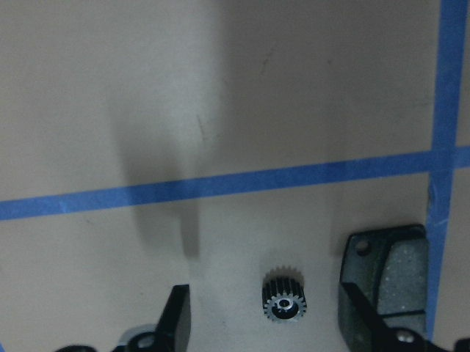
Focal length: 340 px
The real width of the gear is roughly 2.0 cm.
By my estimate, the gear is 17.2 cm from the camera.
